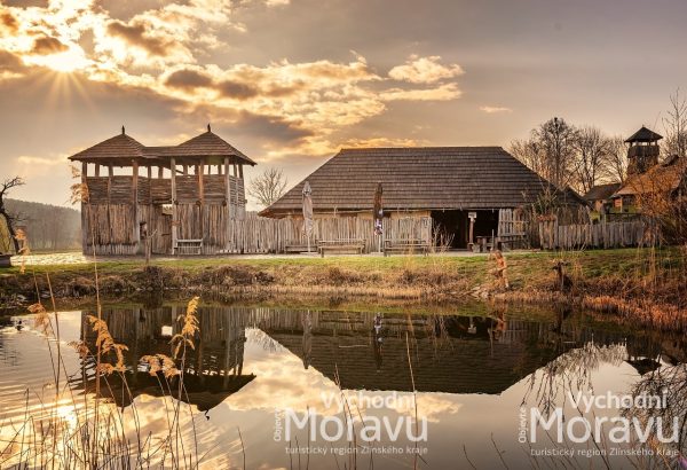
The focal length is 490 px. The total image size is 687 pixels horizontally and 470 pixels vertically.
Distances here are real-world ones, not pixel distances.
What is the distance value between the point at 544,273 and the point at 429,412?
40.3ft

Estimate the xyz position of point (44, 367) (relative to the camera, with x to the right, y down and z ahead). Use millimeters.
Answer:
(-5084, 2246, 8281)

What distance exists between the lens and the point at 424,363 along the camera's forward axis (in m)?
8.61

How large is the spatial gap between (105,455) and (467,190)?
27.1 metres

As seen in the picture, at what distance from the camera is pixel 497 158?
1251 inches

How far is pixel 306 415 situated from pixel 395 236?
798 inches

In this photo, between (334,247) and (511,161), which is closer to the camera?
(334,247)

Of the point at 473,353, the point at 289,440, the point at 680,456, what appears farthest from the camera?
the point at 473,353

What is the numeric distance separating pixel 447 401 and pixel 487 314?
7198 mm

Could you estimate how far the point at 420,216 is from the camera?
2825 cm

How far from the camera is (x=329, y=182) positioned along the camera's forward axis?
30.3 metres

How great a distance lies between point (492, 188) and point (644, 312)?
58.5 feet

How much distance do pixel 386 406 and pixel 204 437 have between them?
2.37 meters

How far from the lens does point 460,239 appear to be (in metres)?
29.9

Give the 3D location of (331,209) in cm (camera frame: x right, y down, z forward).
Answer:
(-71, -152, 2881)

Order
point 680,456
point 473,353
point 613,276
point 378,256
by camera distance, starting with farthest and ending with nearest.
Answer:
point 378,256 → point 613,276 → point 473,353 → point 680,456

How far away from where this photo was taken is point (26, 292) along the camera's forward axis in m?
17.5

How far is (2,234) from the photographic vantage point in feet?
82.9

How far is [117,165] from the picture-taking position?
28.5 metres

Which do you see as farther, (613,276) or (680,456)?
(613,276)

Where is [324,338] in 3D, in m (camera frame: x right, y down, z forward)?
(-0.43, 2.35, 11.08)

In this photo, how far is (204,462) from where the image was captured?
16.0 feet

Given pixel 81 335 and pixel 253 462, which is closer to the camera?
pixel 253 462
